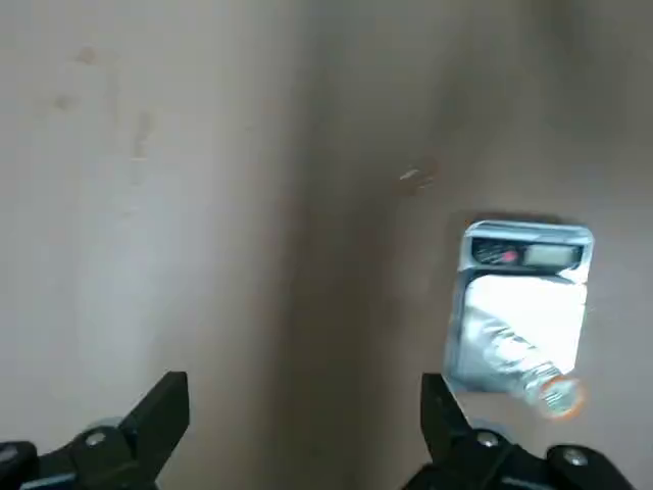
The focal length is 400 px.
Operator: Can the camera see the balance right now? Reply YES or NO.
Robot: YES
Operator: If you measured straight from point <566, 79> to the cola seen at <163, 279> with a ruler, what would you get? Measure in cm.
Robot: I don't see the cola anywhere in the frame.
